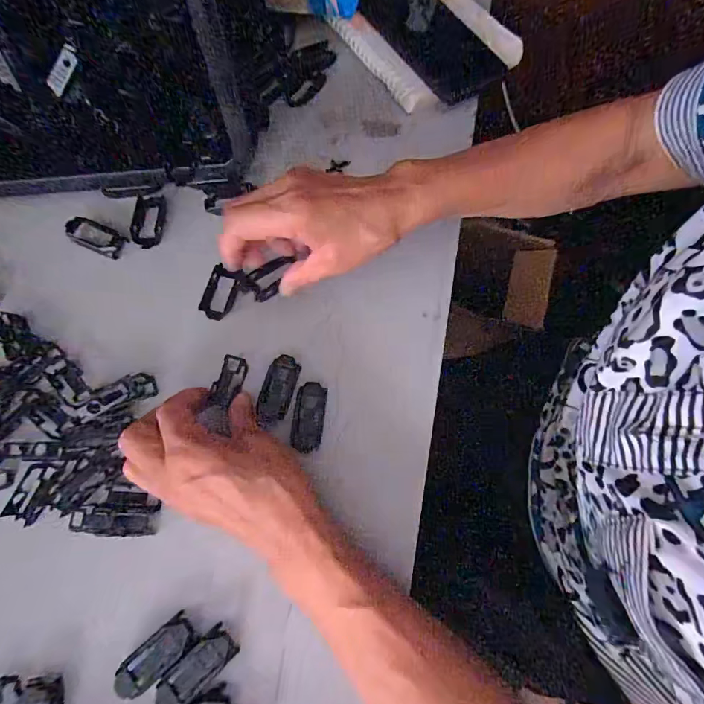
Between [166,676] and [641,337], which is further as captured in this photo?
[166,676]

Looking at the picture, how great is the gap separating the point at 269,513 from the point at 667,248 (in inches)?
11.14

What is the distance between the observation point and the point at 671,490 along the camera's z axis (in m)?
0.195

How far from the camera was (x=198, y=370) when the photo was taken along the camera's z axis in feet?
1.067

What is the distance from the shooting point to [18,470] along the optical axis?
29.2 centimetres

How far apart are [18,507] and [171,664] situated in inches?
5.91

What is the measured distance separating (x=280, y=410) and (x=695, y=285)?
248 millimetres

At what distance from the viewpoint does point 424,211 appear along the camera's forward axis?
0.289 meters

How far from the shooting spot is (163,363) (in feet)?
1.075

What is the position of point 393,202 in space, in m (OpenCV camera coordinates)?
(0.028, -0.100, 0.277)

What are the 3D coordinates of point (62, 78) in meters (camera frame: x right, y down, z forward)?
(-0.230, -0.218, 0.330)

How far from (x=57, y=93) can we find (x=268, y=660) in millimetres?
447

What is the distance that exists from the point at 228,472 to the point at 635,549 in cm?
21.1

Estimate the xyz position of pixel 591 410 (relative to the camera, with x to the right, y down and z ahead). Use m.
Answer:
(0.146, 0.036, 0.252)

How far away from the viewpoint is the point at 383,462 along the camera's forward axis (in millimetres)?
316

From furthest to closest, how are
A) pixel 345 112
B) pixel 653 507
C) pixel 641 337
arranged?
pixel 345 112, pixel 641 337, pixel 653 507

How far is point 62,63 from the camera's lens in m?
0.326

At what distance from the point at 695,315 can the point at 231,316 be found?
0.297 m

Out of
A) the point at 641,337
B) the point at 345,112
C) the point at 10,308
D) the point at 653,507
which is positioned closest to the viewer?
the point at 653,507

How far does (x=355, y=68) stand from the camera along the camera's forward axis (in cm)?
42.1

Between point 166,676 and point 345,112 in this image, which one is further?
point 345,112

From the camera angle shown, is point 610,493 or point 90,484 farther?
point 90,484

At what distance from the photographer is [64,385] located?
31.4 centimetres
